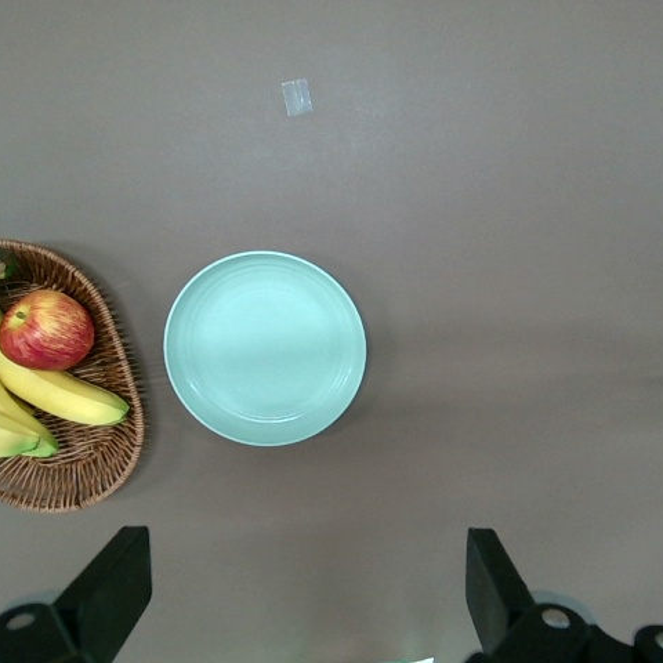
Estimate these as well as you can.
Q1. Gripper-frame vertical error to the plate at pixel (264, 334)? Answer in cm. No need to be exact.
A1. Up by 3 cm

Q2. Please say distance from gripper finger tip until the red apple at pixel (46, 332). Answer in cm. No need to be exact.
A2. 40 cm

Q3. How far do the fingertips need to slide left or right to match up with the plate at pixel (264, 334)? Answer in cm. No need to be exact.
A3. Left by 7 cm

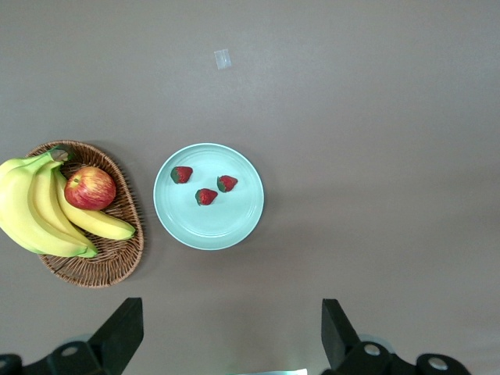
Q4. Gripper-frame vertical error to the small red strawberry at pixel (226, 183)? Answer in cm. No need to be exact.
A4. Up by 4 cm

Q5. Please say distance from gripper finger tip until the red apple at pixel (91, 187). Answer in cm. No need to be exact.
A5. 42 cm

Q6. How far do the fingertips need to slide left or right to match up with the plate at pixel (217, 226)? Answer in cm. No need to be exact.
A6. Left by 6 cm

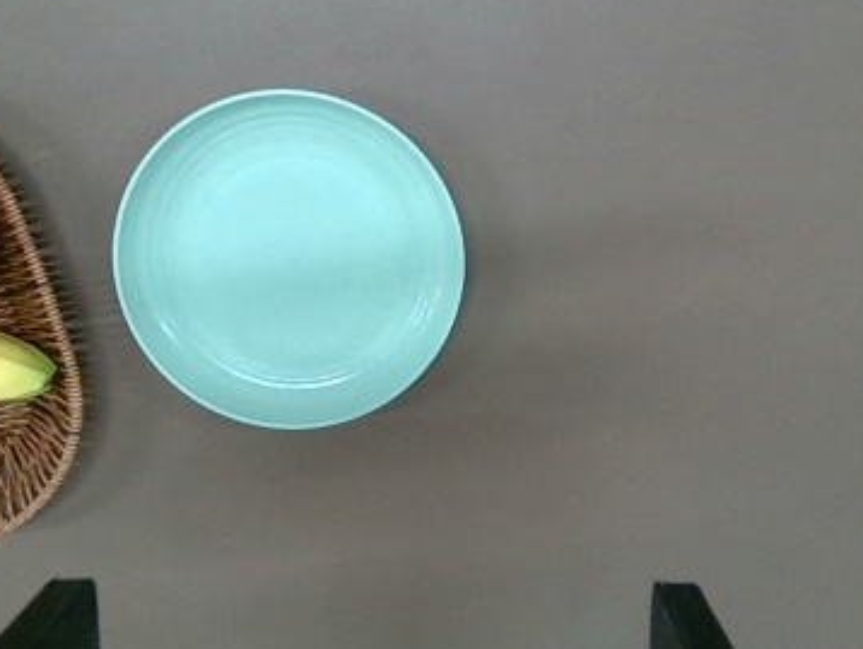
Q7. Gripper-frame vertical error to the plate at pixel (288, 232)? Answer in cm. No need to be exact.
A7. Up by 4 cm

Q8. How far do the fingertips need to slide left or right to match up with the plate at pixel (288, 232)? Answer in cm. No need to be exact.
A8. Left by 8 cm

